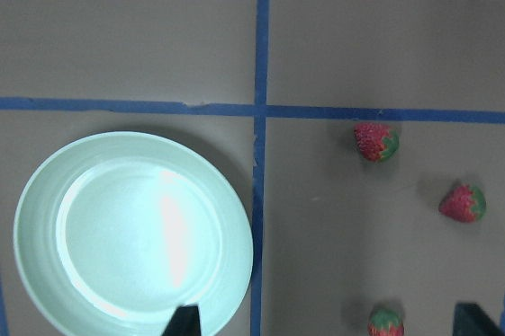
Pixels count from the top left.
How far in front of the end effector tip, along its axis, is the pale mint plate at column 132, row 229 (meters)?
0.204 m
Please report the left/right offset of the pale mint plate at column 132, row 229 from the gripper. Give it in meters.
left: 0.157 m
